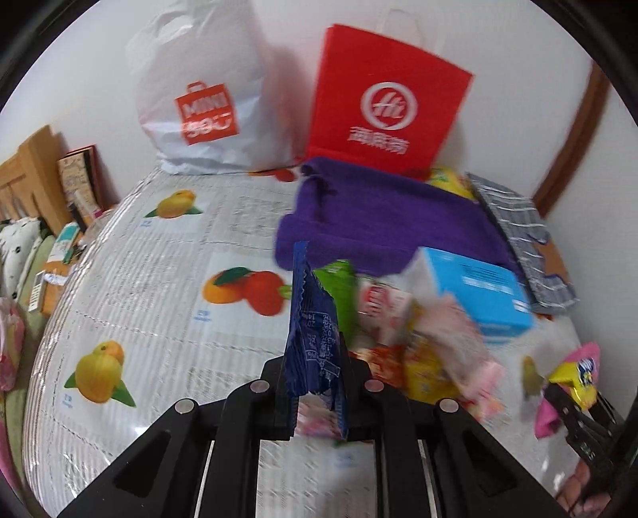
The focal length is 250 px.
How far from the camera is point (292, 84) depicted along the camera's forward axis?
0.35 meters

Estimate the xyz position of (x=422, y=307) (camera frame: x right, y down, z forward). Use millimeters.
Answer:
(104, 29, 218)

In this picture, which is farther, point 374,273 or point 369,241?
point 369,241

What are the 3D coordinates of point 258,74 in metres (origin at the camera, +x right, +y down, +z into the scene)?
(-0.074, -0.267, 0.233)

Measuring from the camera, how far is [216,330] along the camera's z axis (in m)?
0.20

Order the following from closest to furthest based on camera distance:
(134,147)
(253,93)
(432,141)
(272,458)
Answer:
(272,458) < (253,93) < (432,141) < (134,147)

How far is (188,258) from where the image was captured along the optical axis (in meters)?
0.24

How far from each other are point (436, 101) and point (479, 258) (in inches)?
10.33

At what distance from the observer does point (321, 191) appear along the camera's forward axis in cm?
31.9

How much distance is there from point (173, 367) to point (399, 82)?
1.462 feet

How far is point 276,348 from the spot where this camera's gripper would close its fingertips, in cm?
8.0

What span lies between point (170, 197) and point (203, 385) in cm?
27.1

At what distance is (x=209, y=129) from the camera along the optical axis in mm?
285

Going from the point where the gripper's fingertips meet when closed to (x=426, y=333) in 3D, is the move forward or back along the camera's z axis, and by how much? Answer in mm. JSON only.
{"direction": "forward", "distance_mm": 19}

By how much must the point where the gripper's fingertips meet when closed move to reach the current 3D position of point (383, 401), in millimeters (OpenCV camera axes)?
(22, 4, -64)

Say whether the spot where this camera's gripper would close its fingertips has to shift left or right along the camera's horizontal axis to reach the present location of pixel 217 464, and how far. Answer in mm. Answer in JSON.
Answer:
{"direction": "left", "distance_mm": 23}

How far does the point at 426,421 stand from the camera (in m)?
0.06

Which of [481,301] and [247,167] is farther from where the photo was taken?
[247,167]

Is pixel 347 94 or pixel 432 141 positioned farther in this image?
pixel 432 141

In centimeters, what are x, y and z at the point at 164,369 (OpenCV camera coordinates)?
(-12.4, 7.7, 16.4)

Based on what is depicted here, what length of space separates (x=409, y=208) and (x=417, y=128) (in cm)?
14.0

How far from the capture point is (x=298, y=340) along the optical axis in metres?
0.09

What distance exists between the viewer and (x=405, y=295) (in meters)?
0.24

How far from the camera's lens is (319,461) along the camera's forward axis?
0.461 feet

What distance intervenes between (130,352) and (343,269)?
8.41 inches

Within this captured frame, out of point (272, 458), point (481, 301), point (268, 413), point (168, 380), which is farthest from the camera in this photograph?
point (481, 301)

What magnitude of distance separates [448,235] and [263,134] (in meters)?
0.33
